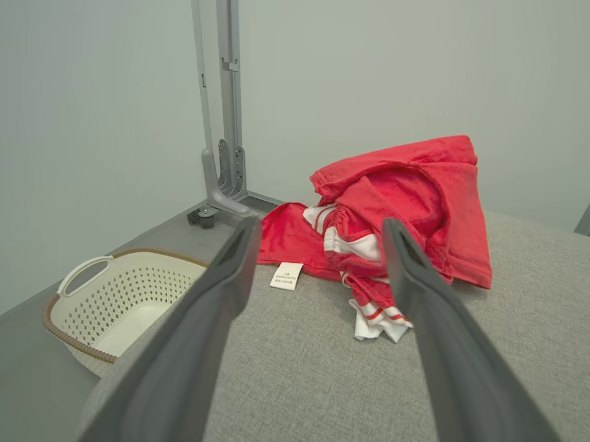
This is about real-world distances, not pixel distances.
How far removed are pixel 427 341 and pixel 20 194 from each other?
0.702 m

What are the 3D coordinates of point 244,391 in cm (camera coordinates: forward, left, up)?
(22.0, 3.6, -12.3)

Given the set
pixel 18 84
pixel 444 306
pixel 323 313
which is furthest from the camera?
pixel 18 84

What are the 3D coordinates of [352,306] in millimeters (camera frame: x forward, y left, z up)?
(276, -53, -78)

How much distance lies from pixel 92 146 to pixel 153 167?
0.523ft

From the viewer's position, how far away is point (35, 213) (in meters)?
0.569

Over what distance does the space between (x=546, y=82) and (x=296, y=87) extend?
0.573 meters

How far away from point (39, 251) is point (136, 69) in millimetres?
421

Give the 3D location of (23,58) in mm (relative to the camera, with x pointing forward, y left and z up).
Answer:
(481, 442, 265)

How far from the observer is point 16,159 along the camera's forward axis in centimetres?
52.0

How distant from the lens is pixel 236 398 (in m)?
0.216

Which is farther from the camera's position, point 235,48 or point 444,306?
point 235,48

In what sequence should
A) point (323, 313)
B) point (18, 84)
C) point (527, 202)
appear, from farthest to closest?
point (527, 202), point (18, 84), point (323, 313)

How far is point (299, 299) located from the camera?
0.936ft

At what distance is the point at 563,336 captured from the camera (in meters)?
0.245

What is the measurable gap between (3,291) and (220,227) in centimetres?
52.1

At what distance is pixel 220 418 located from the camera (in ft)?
0.675

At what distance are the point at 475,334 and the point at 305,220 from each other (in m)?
0.284

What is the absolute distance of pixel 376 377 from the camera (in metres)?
0.223

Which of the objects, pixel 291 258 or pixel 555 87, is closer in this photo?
pixel 291 258

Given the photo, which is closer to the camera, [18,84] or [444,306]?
[444,306]

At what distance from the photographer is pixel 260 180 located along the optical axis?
1.026 meters

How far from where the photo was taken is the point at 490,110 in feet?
2.048
